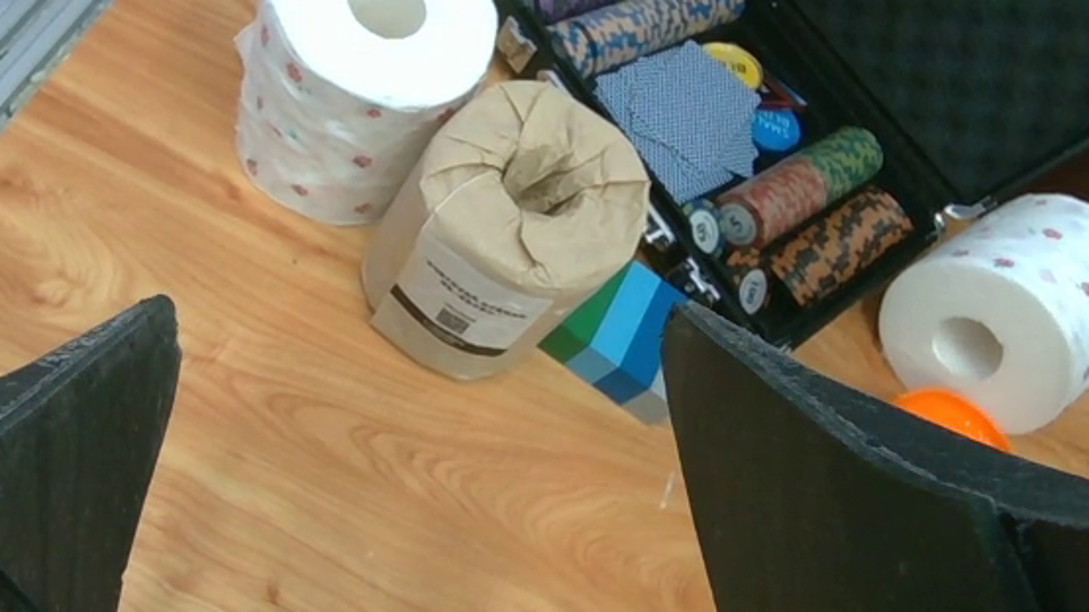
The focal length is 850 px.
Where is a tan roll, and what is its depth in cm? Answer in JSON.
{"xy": [518, 212], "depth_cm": 35.3}
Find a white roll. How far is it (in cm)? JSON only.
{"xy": [1009, 316], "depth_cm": 46.1}
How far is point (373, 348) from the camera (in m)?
0.429
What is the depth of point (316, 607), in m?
0.364
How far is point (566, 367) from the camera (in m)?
0.458
